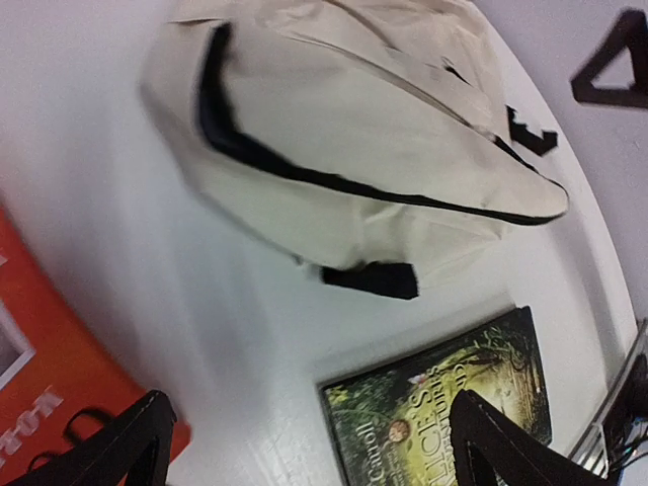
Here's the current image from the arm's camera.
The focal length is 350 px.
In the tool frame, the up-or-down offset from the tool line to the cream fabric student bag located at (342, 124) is 6.7 centimetres up.
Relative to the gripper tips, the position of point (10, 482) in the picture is lower.
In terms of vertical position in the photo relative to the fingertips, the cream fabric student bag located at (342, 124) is further up.
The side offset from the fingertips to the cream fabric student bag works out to 1.2 centimetres right.
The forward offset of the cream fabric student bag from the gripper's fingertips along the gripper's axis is 10.6 centimetres.
